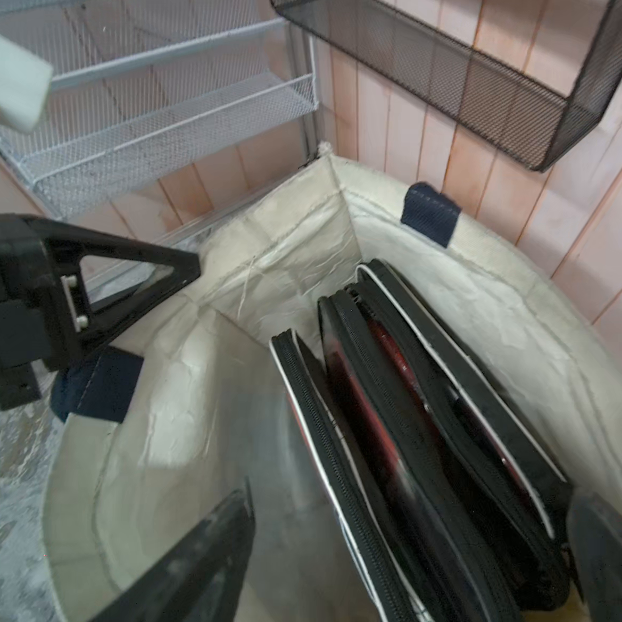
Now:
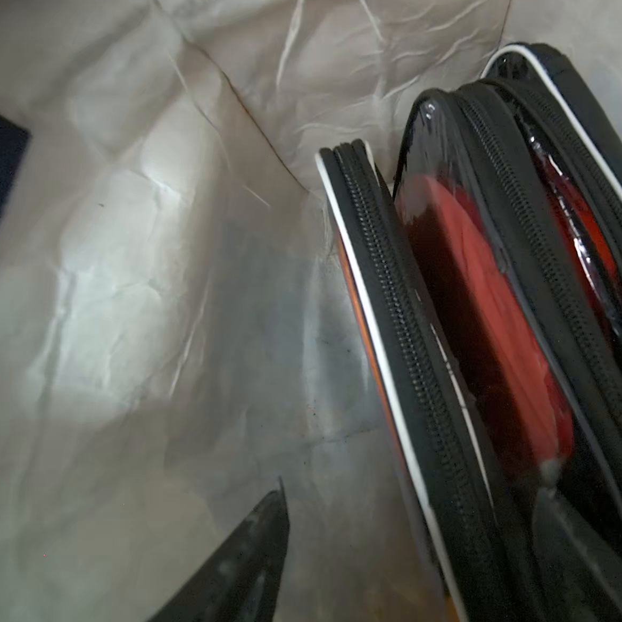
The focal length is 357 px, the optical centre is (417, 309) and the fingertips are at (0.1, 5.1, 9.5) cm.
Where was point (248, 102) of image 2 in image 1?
[229, 316]
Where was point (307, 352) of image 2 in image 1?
[281, 454]
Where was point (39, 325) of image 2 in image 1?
[142, 440]
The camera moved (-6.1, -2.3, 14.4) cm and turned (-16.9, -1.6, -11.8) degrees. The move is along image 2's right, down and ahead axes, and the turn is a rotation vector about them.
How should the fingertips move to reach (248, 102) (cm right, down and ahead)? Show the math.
Same point in image 1: (229, 316)
Lens distortion: small, but non-square pixels can throw off triangulation
Depth by eye ≈ 12.3 cm
Right of the camera ≈ -5.8 cm
Down from the camera ≈ -6.6 cm
Offset = (right, down, depth) - fingertips = (-5.8, -6.6, 12.3) - (0.1, 5.1, 9.5) = (-5.9, -11.7, 2.8) cm
Between the fingers? no
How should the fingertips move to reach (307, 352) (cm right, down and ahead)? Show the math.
Same point in image 1: (281, 454)
Lens distortion: small, but non-square pixels can throw off triangulation
Depth by eye ≈ 22.1 cm
Right of the camera ≈ -6.8 cm
Down from the camera ≈ 2.5 cm
Offset = (right, down, depth) - fingertips = (-6.8, 2.5, 22.1) - (0.1, 5.1, 9.5) = (-6.9, -2.6, 12.6) cm
Between the fingers? no
